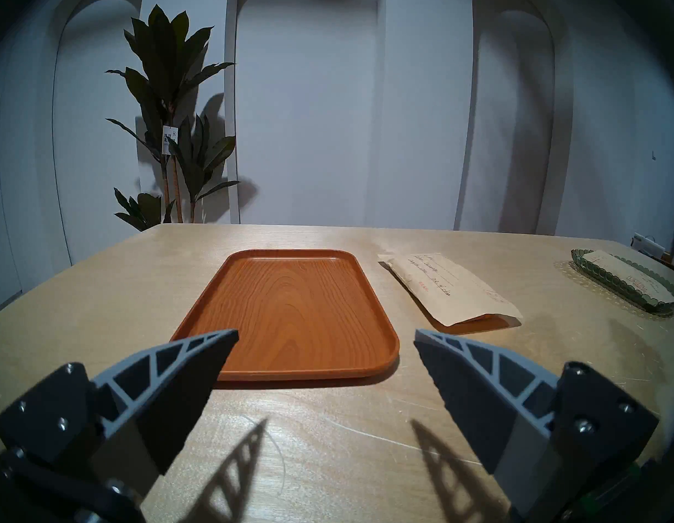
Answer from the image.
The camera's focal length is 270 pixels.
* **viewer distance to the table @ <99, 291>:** 10in
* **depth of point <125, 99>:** 52in
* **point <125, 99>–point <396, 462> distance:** 81in
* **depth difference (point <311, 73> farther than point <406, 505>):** 51in
